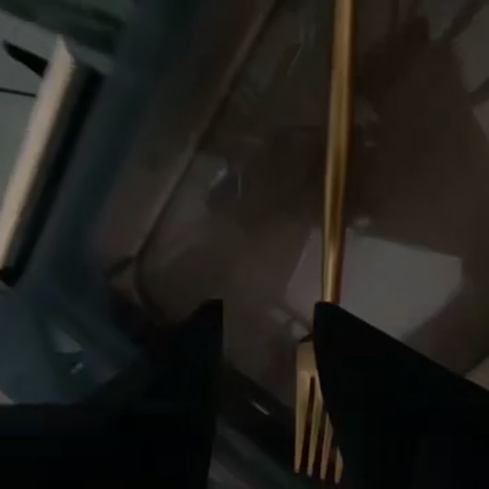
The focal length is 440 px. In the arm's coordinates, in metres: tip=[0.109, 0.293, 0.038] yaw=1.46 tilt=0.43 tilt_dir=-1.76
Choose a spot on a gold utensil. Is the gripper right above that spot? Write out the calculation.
Gold utensil: at (334, 209)
Going straight down, the gripper lands at: (321, 268)
Gap right in the picture: about 0.004 m
Gap up in the picture: about 0.021 m
Picture right, in the arm's axes = (cos(yaw), sin(yaw)) = (cos(1.46), sin(1.46)) = (0.111, 0.994)
Picture up, in the arm's axes = (-sin(yaw), cos(yaw)) = (-0.994, 0.111)
Move = gap right * picture right + gap up * picture up = 0.004 * (0.111, 0.994) + 0.021 * (-0.994, 0.111) = (-0.020, 0.006) m
Goal = tip + move = (0.109, 0.293) + (-0.020, 0.006) = (0.089, 0.299) m
Distance to move = sqrt((-0.020)^2 + 0.006^2) = 0.021 m
Lined up (within 0.02 m)? 0.021 >= 0.02, so no
